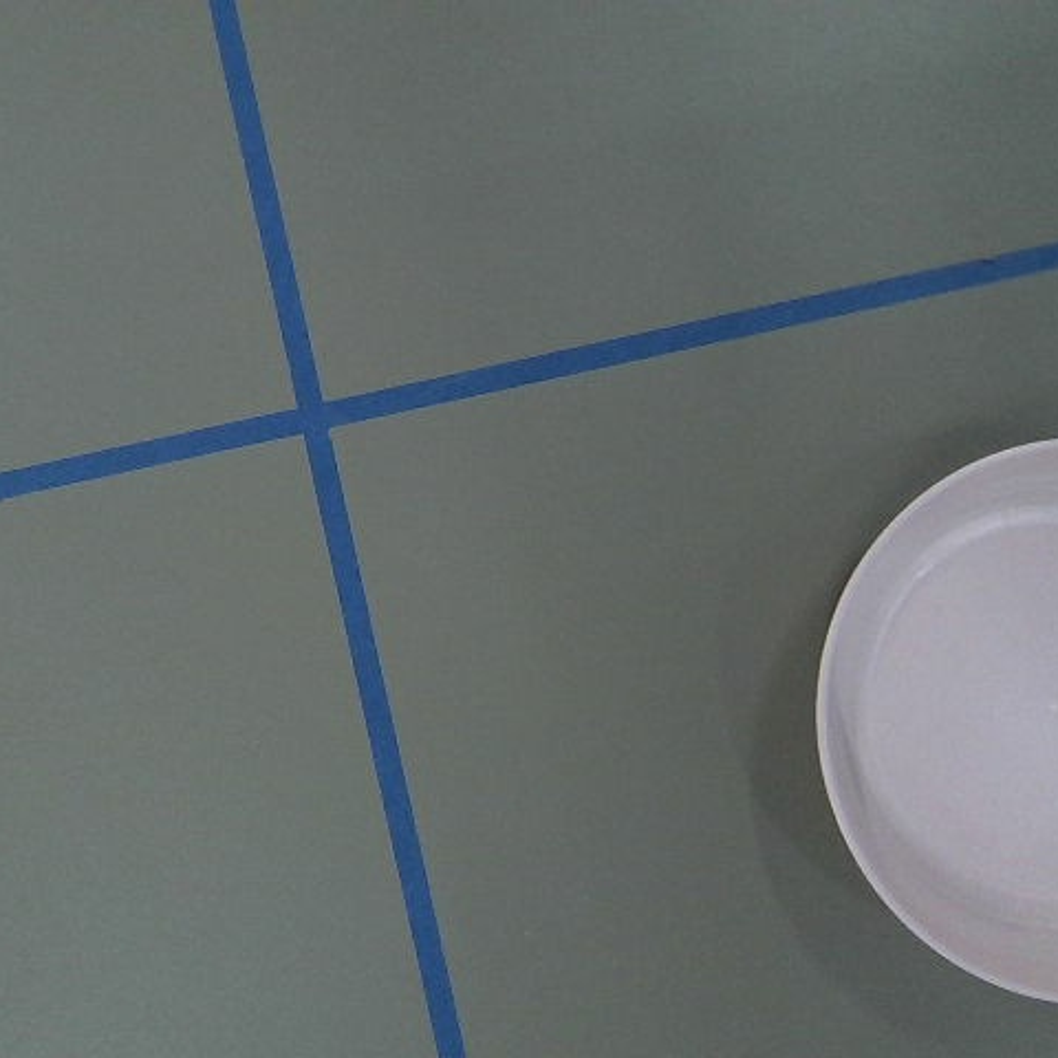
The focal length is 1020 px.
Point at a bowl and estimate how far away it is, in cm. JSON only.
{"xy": [981, 651], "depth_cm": 38.1}
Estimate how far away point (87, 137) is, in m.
0.396
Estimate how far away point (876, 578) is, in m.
0.370
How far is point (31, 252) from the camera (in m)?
0.394
